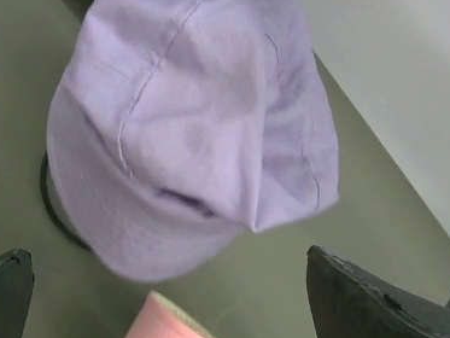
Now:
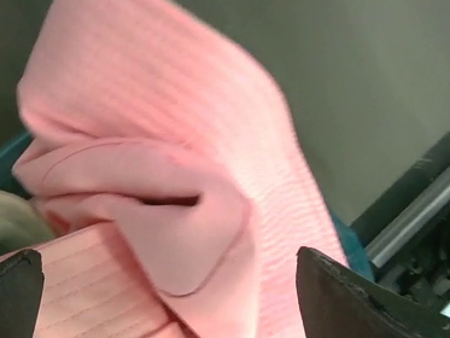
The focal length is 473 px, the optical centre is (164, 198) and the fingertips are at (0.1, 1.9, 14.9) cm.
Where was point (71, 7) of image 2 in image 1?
[145, 337]
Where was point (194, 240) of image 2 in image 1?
out of view
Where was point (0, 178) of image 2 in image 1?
out of view
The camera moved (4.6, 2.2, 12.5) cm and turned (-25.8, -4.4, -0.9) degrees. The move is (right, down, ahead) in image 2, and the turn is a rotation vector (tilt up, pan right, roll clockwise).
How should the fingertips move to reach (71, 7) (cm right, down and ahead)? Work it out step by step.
In image 1: (145, 337)
Lens distortion: small
Corrected for the turn = (145, 337) rotated by (25.8, 4.4, 0.9) degrees = (182, 119)
Parallax in y = 119 - 7 = 112 px
Pixels from centre = 119 - 198 = -79 px
Depth = (focal length × move down - pixels from centre × move ahead) / parallax = (473 × 2.2 - (-79) × 12.5) / 112 = (1040.6 - (-987.5)) / 112 = 2028.1 / 112 = 18.1 cm
Right of the camera = (x - centre x) × depth / focal length = (71 - 164) × 18.1 / 473 = -3.6 cm
Down from the camera = (y - centre y) × depth / focal length = (7 - 198) × 18.1 / 473 = -7.3 cm
Offset = (right, down, depth) - fingertips = (-3.6, -7.3, 18.1) - (0.1, 1.9, 14.9) = (-3.7, -9.2, 3.2) cm
Is that point where the fingertips would close? no
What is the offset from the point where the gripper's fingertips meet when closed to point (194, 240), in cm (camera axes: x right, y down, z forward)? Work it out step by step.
In image 1: out of view, so can't triangulate
Depth ≈ 16.9 cm
Right of the camera = (x - centre x) × depth / focal length = (194 - 164) × 16.9 / 473 = 1.1 cm
Down from the camera = (y - centre y) × depth / focal length = (240 - 198) × 16.9 / 473 = 1.5 cm
Offset = (right, down, depth) - fingertips = (1.1, 1.5, 16.9) - (0.1, 1.9, 14.9) = (1.0, -0.4, 2.0) cm
Is that point where the fingertips would close? no
